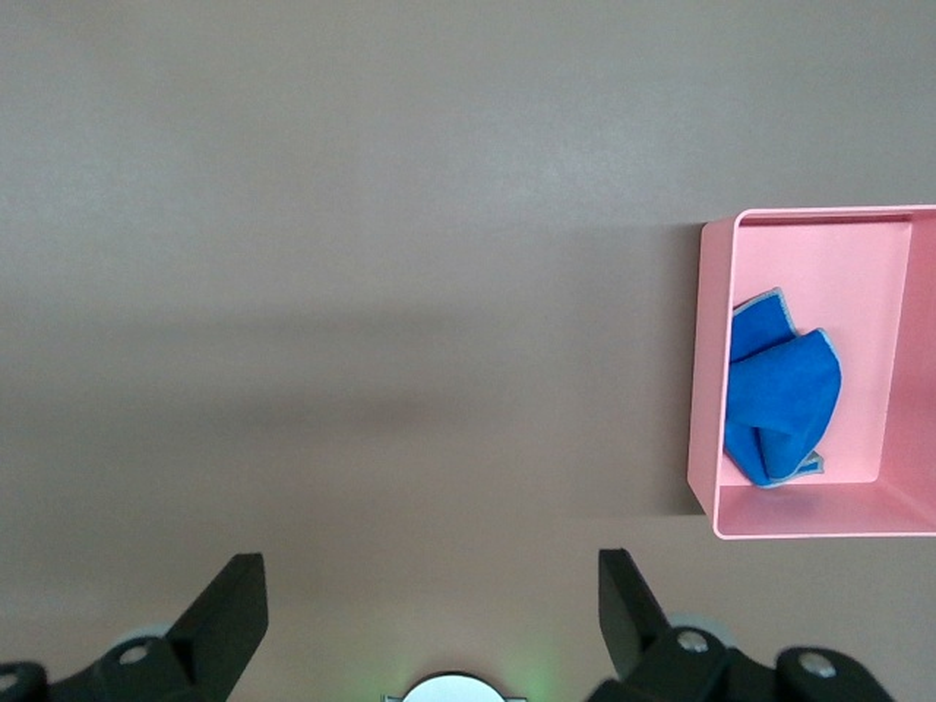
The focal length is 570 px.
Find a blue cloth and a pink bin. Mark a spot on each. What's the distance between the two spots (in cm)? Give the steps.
Blue cloth: at (784, 373), depth ≈ 57.6 cm
Pink bin: at (853, 269), depth ≈ 60.5 cm
Offset across the image ≈ 14.4 cm
Depth offset = 60.5 - 57.6 = 2.9 cm
Total distance = √(offset across the image² + depth offset²) = √(14.4² + 2.9²) = 14.7 cm
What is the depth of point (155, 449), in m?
0.665
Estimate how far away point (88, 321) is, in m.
0.633
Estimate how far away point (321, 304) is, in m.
0.624
